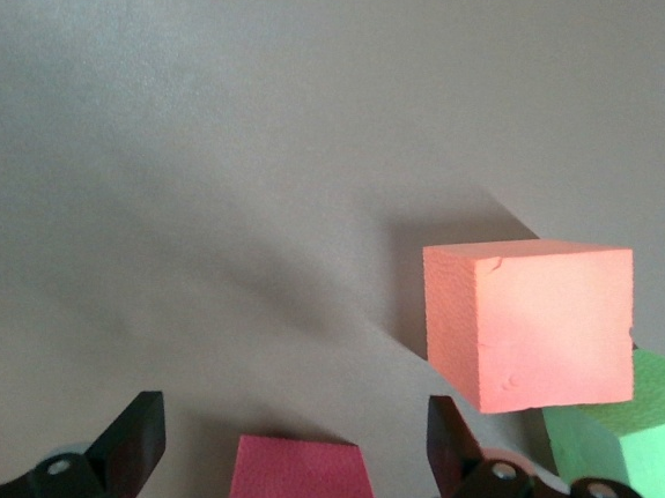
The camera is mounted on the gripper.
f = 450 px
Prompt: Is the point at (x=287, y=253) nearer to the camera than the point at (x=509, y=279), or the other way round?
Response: The nearer to the camera, of the point at (x=509, y=279) and the point at (x=287, y=253), is the point at (x=509, y=279).

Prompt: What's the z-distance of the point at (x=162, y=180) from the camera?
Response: The estimated depth of the point at (x=162, y=180) from the camera is 0.204 meters.

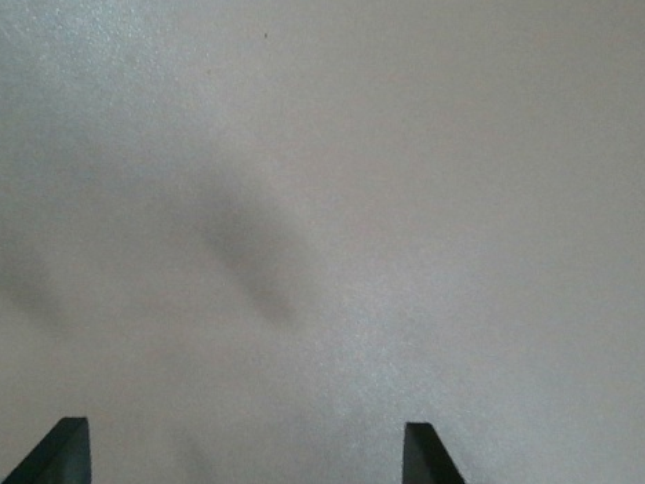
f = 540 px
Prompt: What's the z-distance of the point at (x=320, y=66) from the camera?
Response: The estimated depth of the point at (x=320, y=66) from the camera is 0.217 meters.

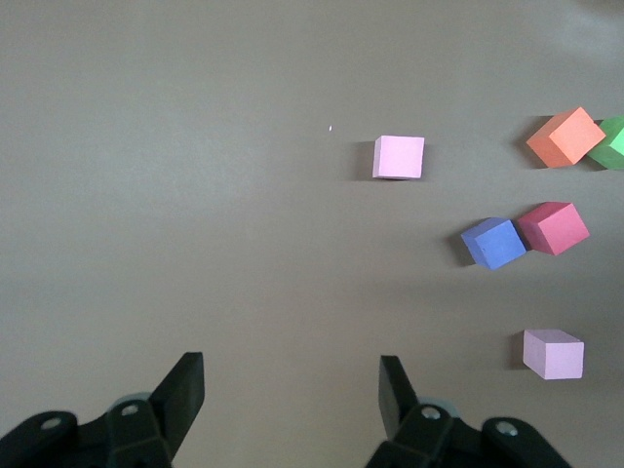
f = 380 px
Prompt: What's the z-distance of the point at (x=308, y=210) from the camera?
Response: The estimated depth of the point at (x=308, y=210) from the camera is 0.622 meters.

